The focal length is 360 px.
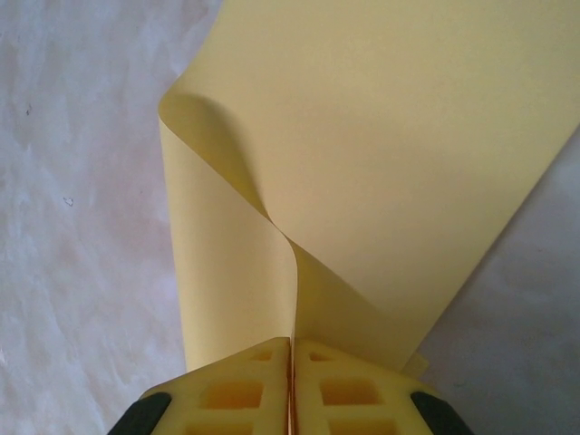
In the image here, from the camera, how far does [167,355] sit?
121 millimetres

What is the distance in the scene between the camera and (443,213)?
3.01 inches

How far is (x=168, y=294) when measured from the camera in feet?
0.396

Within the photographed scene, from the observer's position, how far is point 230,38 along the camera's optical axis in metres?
0.106

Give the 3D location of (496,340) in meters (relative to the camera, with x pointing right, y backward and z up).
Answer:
(0.042, -0.072, -0.024)

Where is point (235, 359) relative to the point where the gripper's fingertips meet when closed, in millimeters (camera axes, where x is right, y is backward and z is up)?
(-13, 16, 5)

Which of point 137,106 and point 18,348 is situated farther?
point 18,348

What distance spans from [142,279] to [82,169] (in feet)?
0.190

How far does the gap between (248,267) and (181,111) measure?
55mm

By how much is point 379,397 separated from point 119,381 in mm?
110

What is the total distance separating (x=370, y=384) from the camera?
0.228ft

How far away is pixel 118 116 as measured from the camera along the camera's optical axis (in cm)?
13.5

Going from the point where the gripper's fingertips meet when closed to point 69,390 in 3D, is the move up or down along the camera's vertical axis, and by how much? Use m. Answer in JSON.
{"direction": "down", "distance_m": 0.038}

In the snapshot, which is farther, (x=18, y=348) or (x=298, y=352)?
(x=18, y=348)

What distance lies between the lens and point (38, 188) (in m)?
0.166

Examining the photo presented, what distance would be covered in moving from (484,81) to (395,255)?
0.134ft

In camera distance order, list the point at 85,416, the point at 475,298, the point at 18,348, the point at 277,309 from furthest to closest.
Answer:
the point at 18,348 > the point at 85,416 > the point at 277,309 > the point at 475,298

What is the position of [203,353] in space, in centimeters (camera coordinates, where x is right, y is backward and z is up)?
(-2.7, -10.9, -4.1)

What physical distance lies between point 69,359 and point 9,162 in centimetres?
10.6

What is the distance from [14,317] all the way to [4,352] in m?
0.023

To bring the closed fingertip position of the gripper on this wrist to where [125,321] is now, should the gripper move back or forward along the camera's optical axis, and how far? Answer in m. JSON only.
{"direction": "forward", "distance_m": 0.039}

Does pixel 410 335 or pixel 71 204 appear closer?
pixel 410 335

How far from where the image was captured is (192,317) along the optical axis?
11.1cm

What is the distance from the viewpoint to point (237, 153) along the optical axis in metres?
0.104

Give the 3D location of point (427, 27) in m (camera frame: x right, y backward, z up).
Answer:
(0.030, -0.078, 0.043)

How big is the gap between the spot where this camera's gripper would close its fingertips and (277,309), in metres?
0.013

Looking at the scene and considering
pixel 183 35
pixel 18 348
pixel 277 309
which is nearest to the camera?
pixel 277 309
